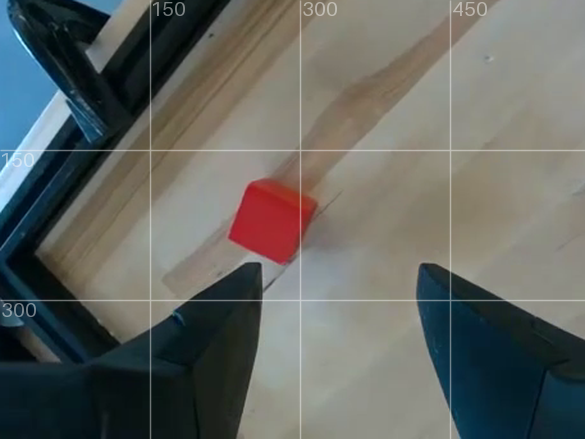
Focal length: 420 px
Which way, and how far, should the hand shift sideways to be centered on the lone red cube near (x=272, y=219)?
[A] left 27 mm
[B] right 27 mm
[A] left 27 mm
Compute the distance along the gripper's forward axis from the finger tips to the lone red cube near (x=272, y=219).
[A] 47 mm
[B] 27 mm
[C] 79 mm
[C] 79 mm
